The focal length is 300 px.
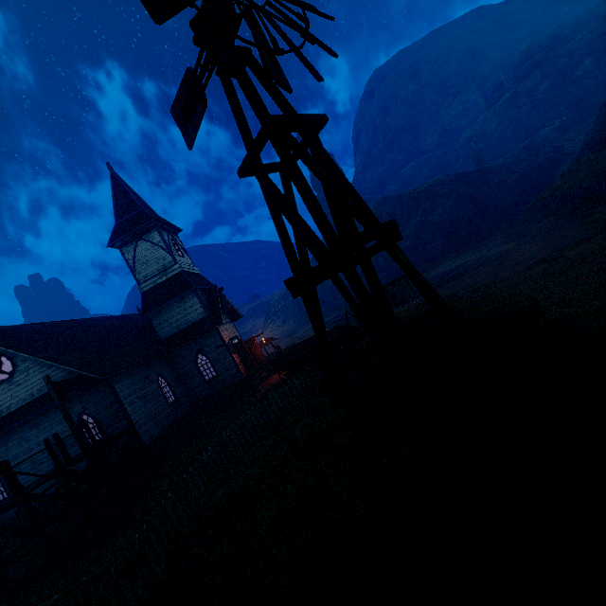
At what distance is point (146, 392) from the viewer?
17172 mm

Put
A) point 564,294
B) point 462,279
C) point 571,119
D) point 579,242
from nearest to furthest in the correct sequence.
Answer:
point 564,294
point 579,242
point 462,279
point 571,119

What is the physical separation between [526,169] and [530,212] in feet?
61.5

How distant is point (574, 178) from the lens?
22.3 meters

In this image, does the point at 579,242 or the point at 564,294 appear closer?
the point at 564,294

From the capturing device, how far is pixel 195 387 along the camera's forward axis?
21.0 meters

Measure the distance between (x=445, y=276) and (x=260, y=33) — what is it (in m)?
23.5

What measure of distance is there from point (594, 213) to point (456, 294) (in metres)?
9.45

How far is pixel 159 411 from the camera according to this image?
685 inches

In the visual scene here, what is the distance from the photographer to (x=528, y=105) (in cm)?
5312

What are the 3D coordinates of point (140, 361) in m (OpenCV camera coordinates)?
(-9.28, 3.33, 17.31)

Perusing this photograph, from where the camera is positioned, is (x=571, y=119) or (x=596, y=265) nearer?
(x=596, y=265)

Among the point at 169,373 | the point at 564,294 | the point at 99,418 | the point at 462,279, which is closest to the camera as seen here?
the point at 564,294

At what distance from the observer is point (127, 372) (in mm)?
16578

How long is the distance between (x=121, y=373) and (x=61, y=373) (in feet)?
8.68

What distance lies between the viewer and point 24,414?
1500 centimetres

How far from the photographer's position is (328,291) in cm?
5672

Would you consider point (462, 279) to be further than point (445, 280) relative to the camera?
No

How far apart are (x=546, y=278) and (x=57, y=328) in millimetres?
25617

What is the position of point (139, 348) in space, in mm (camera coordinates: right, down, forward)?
(-10427, 2932, 19344)

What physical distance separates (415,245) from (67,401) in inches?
1515

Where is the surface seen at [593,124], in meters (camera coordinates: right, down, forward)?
(26.06, -16.02, 27.20)

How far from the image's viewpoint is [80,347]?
16953 millimetres
